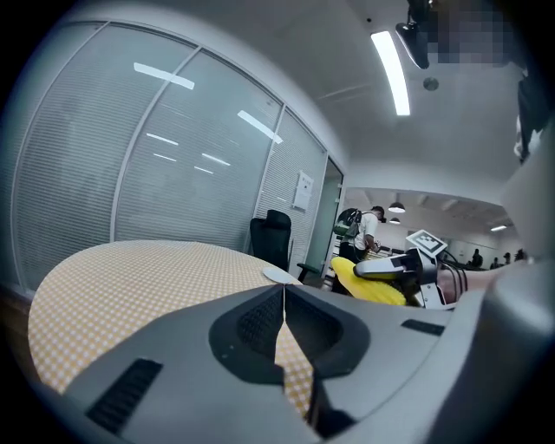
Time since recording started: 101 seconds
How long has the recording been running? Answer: 101 seconds
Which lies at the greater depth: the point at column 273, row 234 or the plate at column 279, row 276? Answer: the point at column 273, row 234
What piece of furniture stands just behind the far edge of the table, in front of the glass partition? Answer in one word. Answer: Chair
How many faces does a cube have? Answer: A cube has six faces.
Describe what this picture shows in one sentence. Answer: A wide-angle view from a gripper shows a table with a yellow and white checkered cover in an office, with glass partitions on the left and another gripper device near something yellow on the right.
